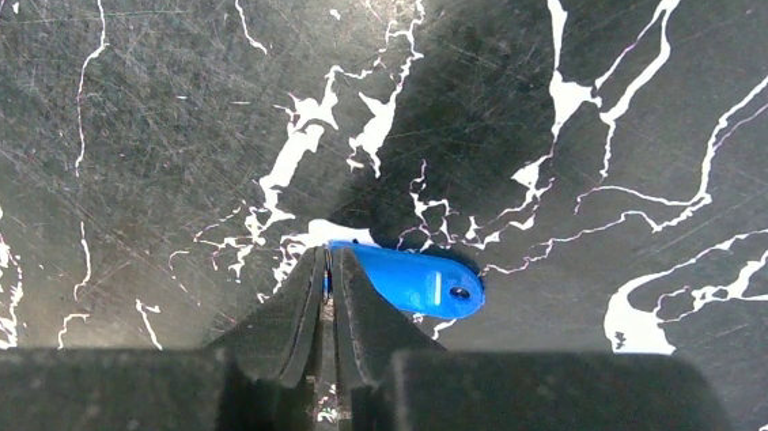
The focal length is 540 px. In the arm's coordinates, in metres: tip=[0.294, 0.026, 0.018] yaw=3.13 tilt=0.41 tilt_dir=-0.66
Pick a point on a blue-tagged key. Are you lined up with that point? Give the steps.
Blue-tagged key: at (422, 284)
Going straight down, the gripper lands at: (336, 245)
Error right in the image ≈ 0.026 m
Error up in the image ≈ -0.003 m
Image right, in the arm's axes = (cos(yaw), sin(yaw)) = (cos(3.13), sin(3.13)) = (-1.000, 0.012)
Image up, in the arm's axes = (-sin(yaw), cos(yaw)) = (-0.012, -1.000)
Move = error right × image right + error up × image up = 0.026 × (-1.000, 0.012) + (-0.003) × (-0.012, -1.000) = (-0.026, 0.003) m
New position = tip + move = (0.294, 0.026) + (-0.026, 0.003) = (0.268, 0.029) m
Length of the move = √((-0.026)² + 0.003²) = 0.026 m
Lined up (within 0.02 m)? 0.026 ≥ 0.02, so no
